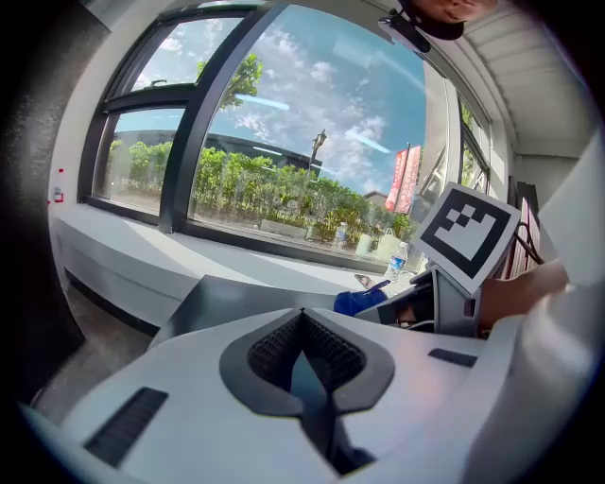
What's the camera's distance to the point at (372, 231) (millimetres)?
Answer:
~871 millimetres
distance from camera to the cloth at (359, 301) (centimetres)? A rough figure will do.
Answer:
~17 centimetres
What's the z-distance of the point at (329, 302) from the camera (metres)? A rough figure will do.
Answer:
~0.24 metres
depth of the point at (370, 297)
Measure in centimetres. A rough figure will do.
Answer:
~17 centimetres
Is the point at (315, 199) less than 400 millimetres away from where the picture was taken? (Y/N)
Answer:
N
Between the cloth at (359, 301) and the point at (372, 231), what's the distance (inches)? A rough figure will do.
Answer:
~32 inches
